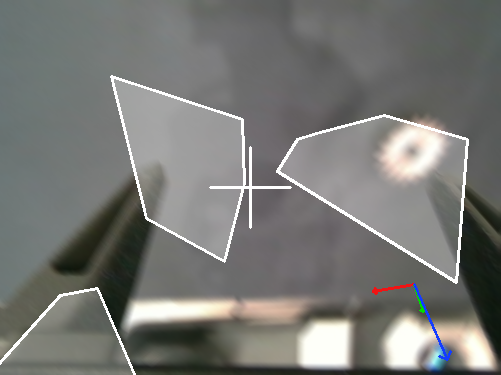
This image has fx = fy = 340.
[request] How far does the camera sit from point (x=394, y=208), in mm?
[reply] approx. 283 mm
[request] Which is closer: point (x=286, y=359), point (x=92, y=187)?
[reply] point (x=92, y=187)
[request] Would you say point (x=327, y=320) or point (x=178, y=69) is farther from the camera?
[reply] point (x=327, y=320)
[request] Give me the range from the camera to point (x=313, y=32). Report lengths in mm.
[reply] approx. 217 mm
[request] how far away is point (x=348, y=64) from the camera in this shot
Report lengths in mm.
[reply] approx. 227 mm
